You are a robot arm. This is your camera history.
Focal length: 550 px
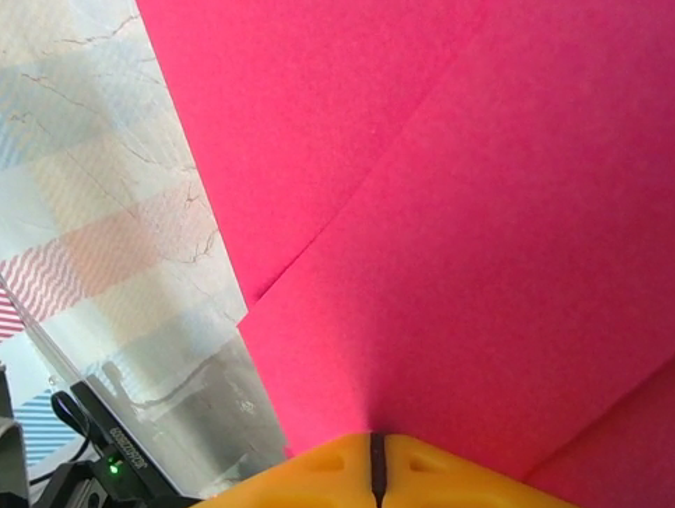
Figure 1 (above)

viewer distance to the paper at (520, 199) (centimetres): 5.0
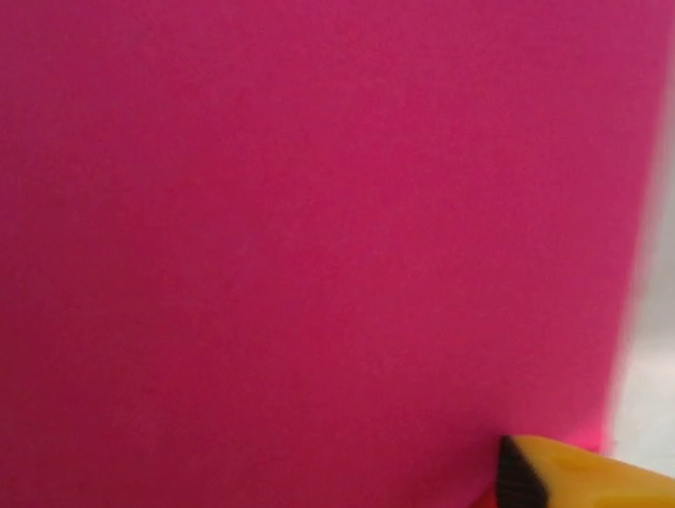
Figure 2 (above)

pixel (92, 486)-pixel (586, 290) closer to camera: pixel (92, 486)
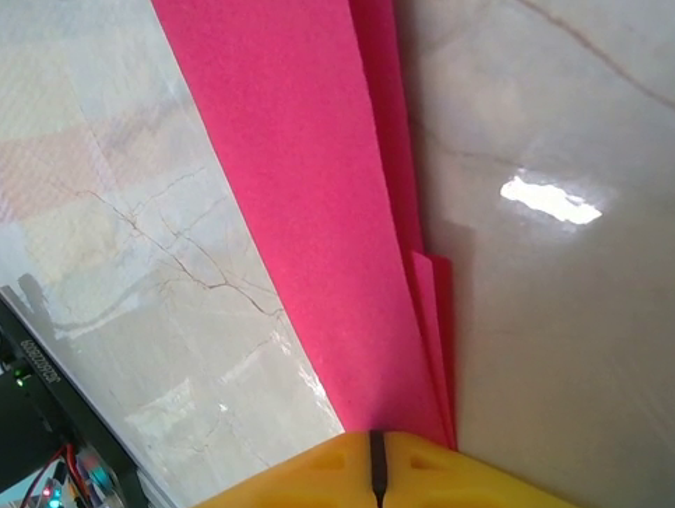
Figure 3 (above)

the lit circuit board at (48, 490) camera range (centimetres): 35.8
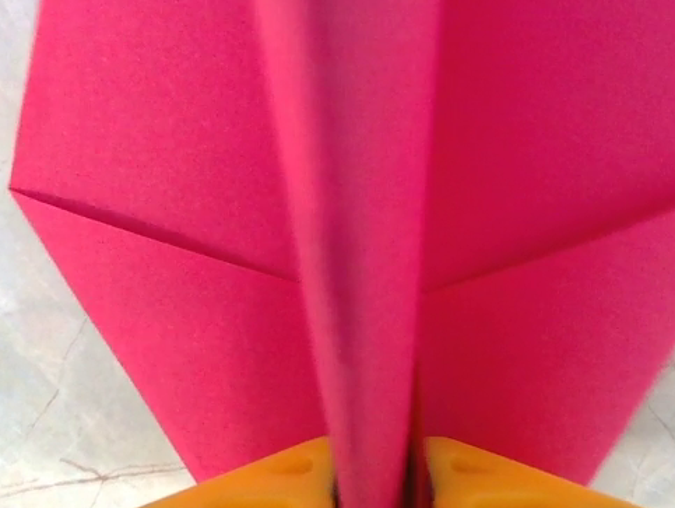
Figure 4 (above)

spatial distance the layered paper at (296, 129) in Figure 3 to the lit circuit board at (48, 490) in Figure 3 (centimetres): 37.6
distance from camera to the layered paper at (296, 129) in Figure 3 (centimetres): 7.2
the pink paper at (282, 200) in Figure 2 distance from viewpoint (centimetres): 7.5
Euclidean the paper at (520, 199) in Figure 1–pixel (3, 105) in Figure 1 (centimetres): 19.4
